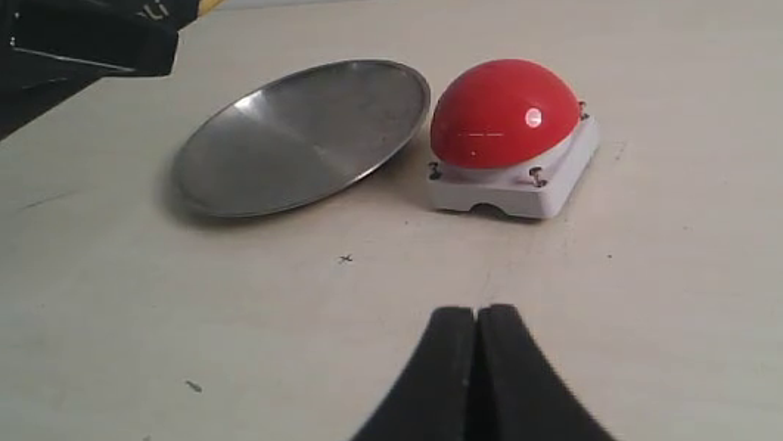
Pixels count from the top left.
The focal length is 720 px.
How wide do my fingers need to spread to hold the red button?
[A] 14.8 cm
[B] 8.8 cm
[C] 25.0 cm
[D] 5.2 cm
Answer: B
